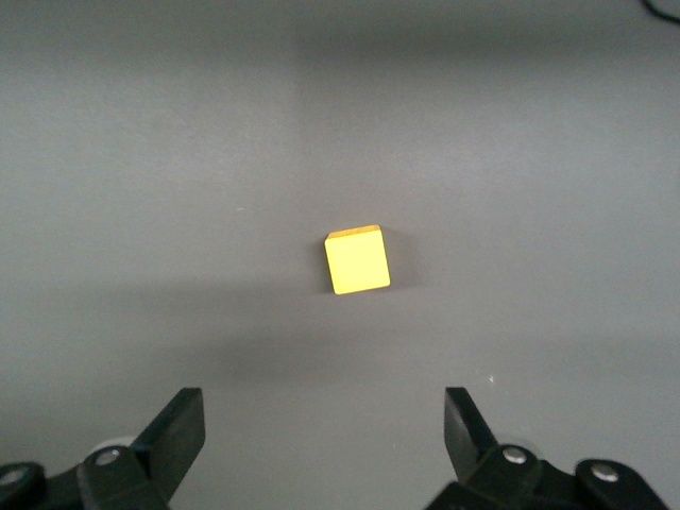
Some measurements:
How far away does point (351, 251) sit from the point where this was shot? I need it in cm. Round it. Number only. 35
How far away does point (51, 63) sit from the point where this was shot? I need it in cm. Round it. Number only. 38
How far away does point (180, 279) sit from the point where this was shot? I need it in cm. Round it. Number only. 41
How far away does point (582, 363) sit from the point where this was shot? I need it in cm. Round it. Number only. 41
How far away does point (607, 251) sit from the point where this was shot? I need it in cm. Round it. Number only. 39
